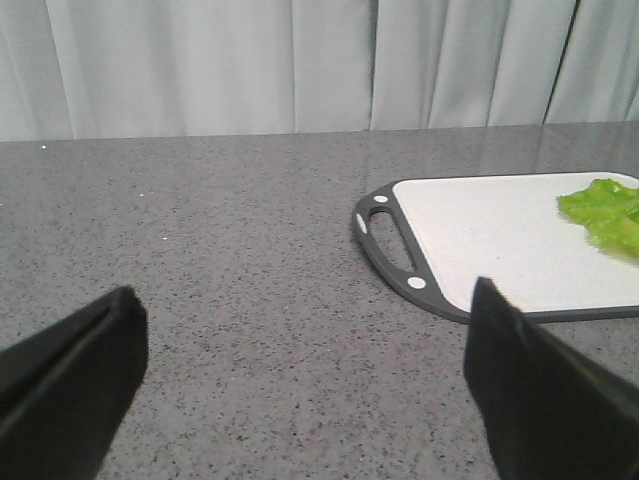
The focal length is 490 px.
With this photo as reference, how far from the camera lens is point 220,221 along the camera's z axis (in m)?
0.516

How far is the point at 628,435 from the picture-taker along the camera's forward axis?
0.204ft

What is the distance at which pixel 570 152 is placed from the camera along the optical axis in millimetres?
685

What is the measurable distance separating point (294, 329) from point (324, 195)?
0.724ft

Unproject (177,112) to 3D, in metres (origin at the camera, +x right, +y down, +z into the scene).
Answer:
(-0.207, -0.152, 0.711)

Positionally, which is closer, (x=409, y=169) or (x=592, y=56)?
(x=409, y=169)

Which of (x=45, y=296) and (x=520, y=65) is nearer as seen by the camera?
(x=45, y=296)

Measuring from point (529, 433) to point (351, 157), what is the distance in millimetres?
595

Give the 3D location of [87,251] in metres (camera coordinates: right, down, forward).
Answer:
(-0.221, 0.032, 0.467)

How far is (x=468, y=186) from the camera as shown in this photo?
1.889ft

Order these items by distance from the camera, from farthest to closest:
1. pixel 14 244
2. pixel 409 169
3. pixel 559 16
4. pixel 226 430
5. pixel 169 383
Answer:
pixel 559 16 → pixel 409 169 → pixel 14 244 → pixel 169 383 → pixel 226 430

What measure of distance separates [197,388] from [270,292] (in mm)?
108

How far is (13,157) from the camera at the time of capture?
0.651 m

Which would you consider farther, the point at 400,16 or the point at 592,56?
the point at 592,56

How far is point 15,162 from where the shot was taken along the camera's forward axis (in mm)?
638

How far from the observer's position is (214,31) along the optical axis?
66.2 cm

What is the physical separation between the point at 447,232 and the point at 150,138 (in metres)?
0.456

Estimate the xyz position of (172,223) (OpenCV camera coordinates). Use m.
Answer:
(-0.155, 0.006, 0.513)

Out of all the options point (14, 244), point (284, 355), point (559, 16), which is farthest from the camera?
point (559, 16)

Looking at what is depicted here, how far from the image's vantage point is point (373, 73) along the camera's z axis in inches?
27.75

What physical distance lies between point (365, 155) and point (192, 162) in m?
0.233

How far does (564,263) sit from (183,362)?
0.339 meters

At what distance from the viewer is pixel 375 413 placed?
31.5 cm
